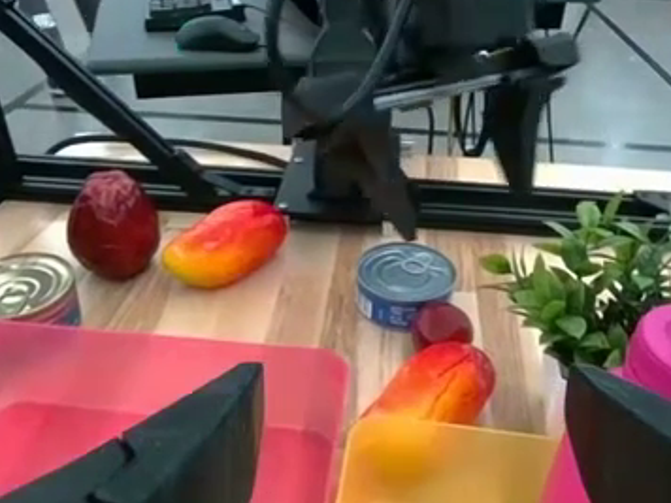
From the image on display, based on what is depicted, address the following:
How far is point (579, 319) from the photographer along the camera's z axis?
332mm

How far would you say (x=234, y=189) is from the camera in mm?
647

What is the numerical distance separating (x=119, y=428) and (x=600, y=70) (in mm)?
4113

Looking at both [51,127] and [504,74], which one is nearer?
[504,74]

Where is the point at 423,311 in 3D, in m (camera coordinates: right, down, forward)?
(0.069, 0.047, 0.474)

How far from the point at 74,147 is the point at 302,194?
318 mm

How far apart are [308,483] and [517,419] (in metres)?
0.156

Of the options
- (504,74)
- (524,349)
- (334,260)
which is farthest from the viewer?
(334,260)

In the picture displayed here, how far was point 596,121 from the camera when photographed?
3207 millimetres

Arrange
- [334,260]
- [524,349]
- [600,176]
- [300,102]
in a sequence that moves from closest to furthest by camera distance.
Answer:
[300,102]
[524,349]
[334,260]
[600,176]

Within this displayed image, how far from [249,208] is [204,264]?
0.073 metres

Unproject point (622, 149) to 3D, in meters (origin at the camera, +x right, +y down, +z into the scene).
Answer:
(1.386, -0.490, 2.915)

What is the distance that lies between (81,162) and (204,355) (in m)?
0.408

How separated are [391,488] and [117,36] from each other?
0.844 metres

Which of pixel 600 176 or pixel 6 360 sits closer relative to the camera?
pixel 6 360

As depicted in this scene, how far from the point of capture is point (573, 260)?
0.363 m

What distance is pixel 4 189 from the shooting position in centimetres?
67.0

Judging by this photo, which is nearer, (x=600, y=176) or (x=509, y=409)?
(x=509, y=409)

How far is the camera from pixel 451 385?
0.385m

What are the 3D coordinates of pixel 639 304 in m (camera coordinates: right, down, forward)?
(0.176, 0.030, 0.345)

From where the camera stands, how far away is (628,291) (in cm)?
35.0

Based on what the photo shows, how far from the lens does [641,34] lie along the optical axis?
458.6cm

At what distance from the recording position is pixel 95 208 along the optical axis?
52.1 cm
